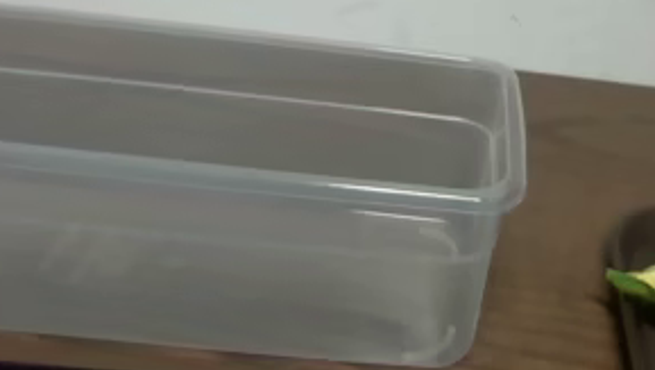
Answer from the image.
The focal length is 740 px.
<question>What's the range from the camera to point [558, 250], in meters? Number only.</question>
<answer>0.394</answer>
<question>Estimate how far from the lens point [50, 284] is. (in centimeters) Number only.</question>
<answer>32.5</answer>
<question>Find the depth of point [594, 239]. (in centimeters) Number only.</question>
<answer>40.2</answer>
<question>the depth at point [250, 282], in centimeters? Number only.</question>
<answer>30.5</answer>
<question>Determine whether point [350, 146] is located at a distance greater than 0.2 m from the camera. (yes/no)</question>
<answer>yes</answer>
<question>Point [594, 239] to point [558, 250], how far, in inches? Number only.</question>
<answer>1.0</answer>
